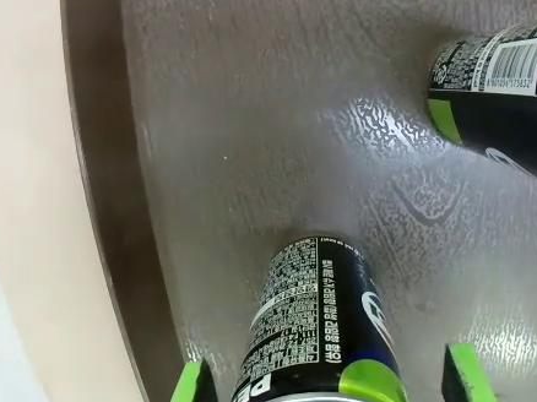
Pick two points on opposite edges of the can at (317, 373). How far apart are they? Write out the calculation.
Physical size ≈ 4.3 cm
Edge pixels: (240, 375), (397, 372)
Size in pixels = √((397 − 240)² + (375 − 372)²) = 157 px
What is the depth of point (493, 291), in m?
0.223
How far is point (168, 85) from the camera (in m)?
0.185
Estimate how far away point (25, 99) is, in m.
0.185
